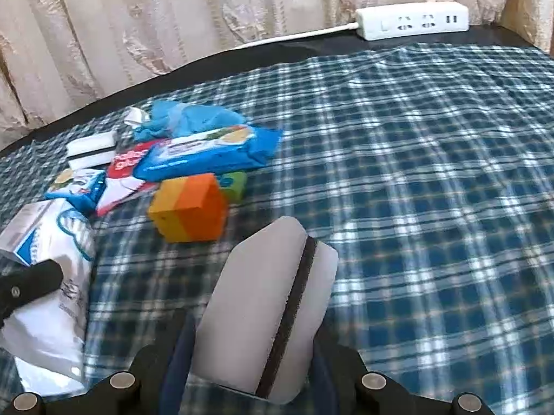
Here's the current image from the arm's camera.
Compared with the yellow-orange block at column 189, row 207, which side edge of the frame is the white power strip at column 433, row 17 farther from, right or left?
Left.

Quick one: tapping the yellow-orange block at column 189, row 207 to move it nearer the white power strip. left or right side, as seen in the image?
Left.

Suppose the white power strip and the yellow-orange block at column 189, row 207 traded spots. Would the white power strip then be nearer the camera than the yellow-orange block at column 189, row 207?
Yes.

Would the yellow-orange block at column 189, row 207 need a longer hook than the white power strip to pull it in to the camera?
No.

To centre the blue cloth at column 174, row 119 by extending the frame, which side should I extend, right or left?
Left.

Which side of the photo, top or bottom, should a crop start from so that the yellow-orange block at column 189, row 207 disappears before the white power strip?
Bottom.

